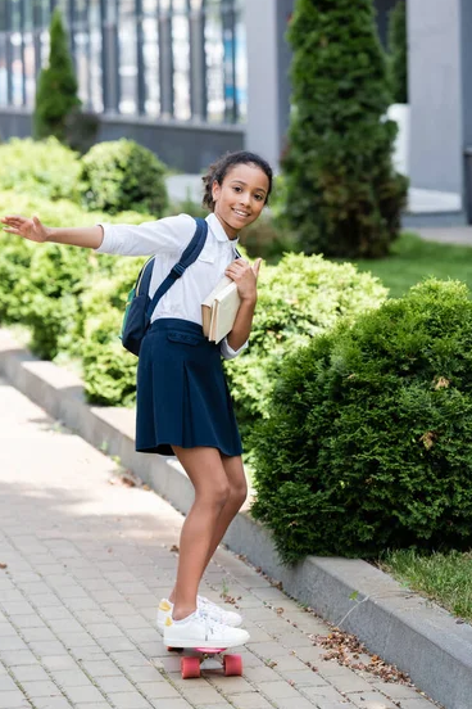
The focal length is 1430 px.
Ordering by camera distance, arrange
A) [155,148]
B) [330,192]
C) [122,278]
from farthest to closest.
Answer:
[155,148] → [330,192] → [122,278]

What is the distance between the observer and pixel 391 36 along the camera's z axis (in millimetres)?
27504

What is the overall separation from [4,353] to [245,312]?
22.0 feet

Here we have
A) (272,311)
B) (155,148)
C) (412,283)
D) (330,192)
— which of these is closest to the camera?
(272,311)

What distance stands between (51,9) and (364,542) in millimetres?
35166

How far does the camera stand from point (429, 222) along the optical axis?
19.1m

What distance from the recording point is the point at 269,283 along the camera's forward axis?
7.38 metres

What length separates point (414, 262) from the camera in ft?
48.1

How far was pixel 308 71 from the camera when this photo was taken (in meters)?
15.2

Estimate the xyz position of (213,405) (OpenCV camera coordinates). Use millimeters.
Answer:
(-79, 179, 5046)

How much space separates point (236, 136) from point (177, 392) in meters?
22.9

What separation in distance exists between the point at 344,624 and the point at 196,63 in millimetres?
25288

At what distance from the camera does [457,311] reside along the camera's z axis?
19.3ft

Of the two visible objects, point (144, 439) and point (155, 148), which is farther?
point (155, 148)

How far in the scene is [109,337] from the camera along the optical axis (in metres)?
8.88

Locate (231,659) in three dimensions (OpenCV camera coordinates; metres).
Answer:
(-0.02, 1.07, 4.98)

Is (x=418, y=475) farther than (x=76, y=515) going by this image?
No

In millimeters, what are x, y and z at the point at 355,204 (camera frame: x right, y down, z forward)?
(1260, -1570, 14990)

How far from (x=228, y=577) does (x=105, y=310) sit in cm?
334

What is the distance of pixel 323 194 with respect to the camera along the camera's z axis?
15.2m

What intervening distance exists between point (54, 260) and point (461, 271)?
433 cm

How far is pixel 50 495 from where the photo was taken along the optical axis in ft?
25.4

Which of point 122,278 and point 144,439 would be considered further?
point 122,278
